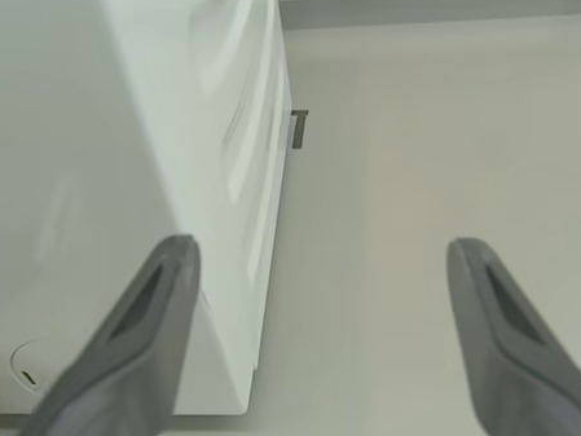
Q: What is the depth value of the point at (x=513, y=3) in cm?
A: Its depth is about 109.9 cm.
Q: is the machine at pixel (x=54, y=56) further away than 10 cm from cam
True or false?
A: true
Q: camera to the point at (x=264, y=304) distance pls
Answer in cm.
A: The point at (x=264, y=304) sits about 62.7 cm away.
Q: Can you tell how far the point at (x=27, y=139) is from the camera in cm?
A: Looks like 32.2 cm.
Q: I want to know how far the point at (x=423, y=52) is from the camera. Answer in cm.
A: Estimated at 100.8 cm.
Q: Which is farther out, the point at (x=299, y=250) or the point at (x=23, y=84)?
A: I think the point at (x=299, y=250).
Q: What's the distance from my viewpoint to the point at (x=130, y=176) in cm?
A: It's 33.6 cm away.
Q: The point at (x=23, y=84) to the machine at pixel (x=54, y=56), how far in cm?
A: The distance is about 2.4 cm.
